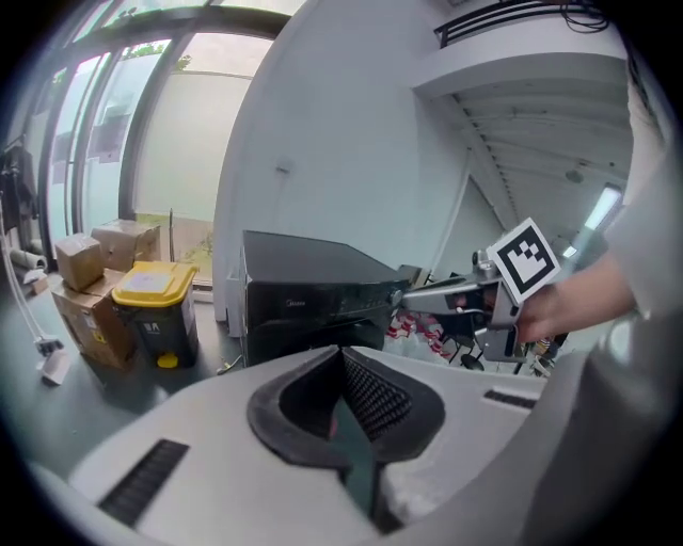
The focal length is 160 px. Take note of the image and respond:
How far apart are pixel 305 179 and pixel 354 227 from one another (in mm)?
540

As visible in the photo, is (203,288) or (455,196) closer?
(203,288)

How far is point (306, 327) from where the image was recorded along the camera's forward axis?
1.350ft

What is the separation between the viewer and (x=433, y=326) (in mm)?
1584

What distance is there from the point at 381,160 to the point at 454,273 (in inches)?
82.96

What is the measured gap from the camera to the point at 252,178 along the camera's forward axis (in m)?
0.858

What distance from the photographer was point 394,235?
1.537m

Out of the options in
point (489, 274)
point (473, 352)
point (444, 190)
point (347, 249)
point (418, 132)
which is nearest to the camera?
point (489, 274)

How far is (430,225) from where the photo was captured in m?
1.730

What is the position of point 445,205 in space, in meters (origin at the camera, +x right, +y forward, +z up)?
(1.300, 1.723, 0.788)

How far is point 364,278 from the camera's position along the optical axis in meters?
0.492

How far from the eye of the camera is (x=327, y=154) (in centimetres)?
98.0

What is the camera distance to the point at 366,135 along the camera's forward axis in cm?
102.1

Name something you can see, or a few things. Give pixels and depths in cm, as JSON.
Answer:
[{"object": "machine", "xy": [311, 294], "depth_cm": 37.8}]

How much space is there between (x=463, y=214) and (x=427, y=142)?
1594mm

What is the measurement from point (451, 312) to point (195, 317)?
161.3cm

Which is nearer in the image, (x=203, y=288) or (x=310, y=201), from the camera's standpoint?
(x=310, y=201)

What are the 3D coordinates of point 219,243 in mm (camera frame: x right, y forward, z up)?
(-798, 913, 165)
